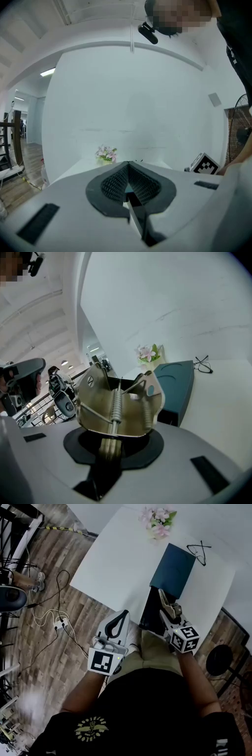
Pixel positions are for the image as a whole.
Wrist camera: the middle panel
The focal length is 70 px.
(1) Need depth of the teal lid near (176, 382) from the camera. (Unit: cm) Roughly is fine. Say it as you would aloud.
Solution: nineteen centimetres
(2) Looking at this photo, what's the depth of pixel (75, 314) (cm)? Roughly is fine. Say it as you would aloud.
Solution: one hundred seven centimetres
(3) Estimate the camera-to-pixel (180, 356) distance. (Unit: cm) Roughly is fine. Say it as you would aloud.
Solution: forty centimetres
